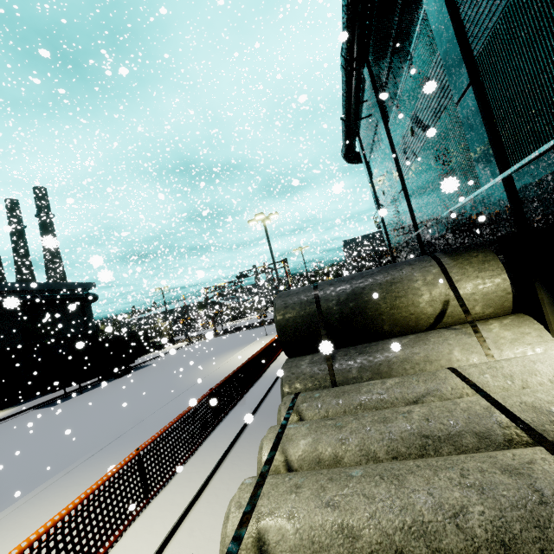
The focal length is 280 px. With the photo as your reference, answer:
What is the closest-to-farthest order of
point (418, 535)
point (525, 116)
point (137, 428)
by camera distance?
point (418, 535), point (525, 116), point (137, 428)

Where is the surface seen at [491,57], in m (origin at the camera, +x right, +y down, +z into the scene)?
(4.82, -4.94, 6.23)

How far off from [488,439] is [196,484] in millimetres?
5663

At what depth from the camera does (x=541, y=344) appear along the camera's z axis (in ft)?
17.4

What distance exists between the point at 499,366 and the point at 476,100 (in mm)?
6501

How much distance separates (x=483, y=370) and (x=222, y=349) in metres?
26.4

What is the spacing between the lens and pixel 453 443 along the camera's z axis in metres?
2.90

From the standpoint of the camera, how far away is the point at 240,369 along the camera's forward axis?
37.0ft

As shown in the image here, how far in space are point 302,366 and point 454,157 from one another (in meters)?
8.22

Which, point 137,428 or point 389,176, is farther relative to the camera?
point 389,176

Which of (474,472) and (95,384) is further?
(95,384)

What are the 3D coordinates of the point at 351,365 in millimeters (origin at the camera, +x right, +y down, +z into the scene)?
(1678, 2012, 6281)

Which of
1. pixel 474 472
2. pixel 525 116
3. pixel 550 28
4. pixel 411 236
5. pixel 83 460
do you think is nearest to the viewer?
pixel 474 472

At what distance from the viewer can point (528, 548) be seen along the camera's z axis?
5.89ft

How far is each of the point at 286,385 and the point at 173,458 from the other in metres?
3.80

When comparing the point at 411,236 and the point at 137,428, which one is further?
the point at 411,236

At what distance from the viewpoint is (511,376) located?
12.5ft

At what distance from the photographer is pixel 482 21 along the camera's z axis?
6203 mm

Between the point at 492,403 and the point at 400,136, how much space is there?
13.7 meters

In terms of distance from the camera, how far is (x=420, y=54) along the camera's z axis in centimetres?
938

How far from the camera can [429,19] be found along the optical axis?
7871 millimetres

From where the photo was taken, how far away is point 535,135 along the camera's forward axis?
561 cm

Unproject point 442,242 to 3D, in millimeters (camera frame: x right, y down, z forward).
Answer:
(7036, -1451, 11758)
